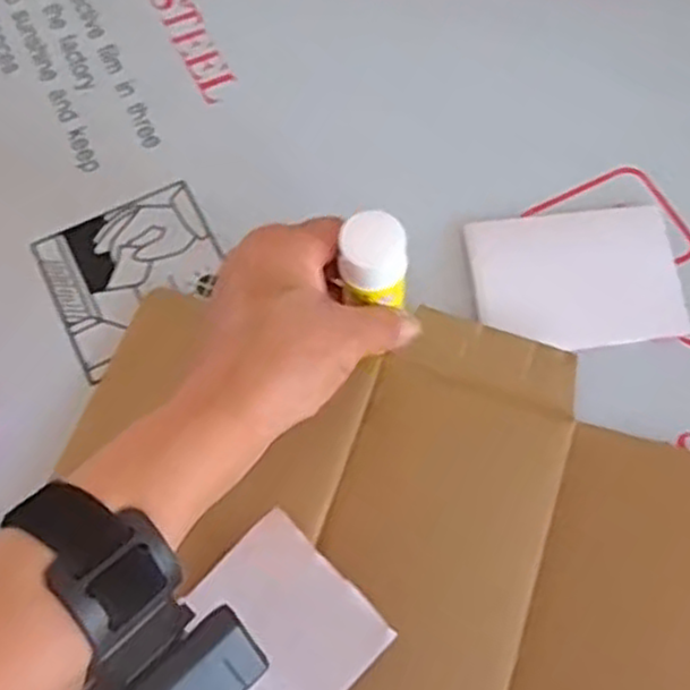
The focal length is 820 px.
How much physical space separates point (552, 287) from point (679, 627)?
0.598ft

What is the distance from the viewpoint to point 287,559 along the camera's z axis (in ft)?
1.235

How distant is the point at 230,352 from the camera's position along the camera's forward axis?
12.43 inches

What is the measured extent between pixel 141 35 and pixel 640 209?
1.060 feet

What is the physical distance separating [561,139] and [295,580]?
0.423 m

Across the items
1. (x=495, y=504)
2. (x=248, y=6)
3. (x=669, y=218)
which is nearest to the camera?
(x=495, y=504)

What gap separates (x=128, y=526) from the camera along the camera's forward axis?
27.7 cm

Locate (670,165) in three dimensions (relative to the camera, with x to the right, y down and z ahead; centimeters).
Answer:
(25.7, -14.1, 62.2)

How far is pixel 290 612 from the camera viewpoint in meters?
0.372

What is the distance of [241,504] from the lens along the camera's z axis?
0.395 m

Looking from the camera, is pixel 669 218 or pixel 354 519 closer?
pixel 354 519

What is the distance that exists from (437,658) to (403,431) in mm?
107

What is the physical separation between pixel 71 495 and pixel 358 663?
0.501ft

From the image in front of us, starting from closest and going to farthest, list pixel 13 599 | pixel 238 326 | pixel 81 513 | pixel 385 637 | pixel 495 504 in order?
pixel 13 599 < pixel 81 513 < pixel 238 326 < pixel 385 637 < pixel 495 504

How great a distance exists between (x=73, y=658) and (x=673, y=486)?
27.3 cm

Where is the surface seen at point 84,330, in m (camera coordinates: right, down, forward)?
(-0.136, -0.008, 0.448)

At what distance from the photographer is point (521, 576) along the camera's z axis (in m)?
0.390

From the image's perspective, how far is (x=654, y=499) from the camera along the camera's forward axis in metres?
0.388

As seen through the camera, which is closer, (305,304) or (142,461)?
(142,461)

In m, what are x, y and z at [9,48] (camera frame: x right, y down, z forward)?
(-0.204, -0.182, 0.515)

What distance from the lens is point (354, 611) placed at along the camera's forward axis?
1.209 ft

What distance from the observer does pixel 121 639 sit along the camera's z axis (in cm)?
28.9
